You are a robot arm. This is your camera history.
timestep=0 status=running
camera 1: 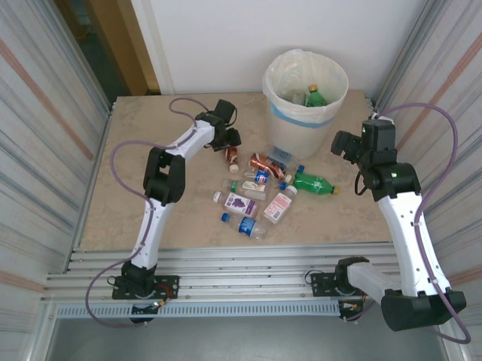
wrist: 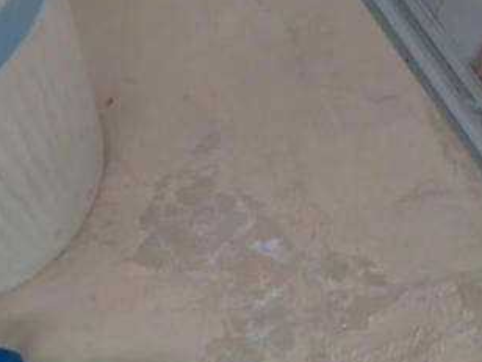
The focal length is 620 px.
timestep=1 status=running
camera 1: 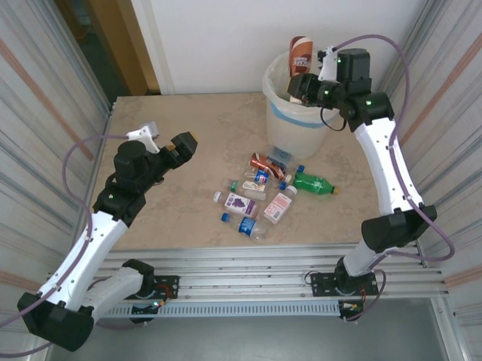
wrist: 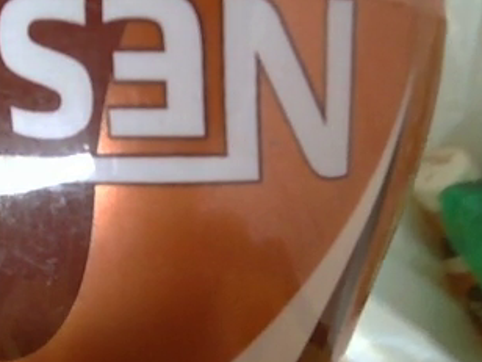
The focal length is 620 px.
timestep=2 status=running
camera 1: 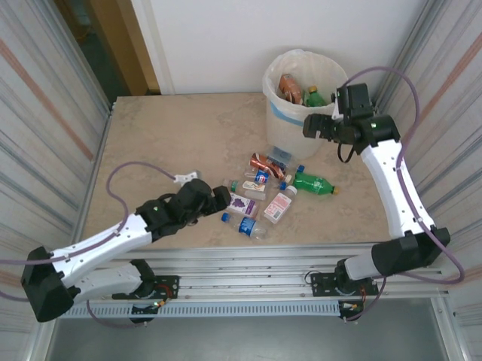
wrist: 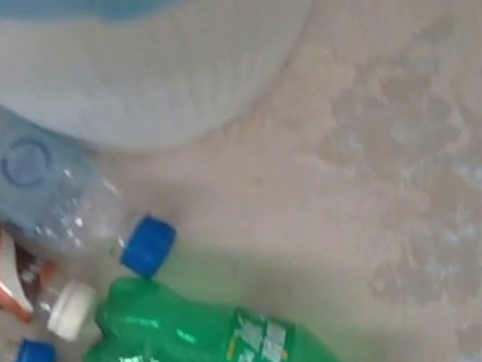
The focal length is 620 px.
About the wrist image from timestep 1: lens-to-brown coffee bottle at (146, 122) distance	50mm
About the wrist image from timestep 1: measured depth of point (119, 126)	49mm
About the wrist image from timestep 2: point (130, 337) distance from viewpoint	303mm
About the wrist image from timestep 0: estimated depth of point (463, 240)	424mm
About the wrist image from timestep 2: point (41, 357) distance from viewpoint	323mm
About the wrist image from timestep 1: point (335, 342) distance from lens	63mm
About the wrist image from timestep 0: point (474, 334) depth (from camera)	396mm
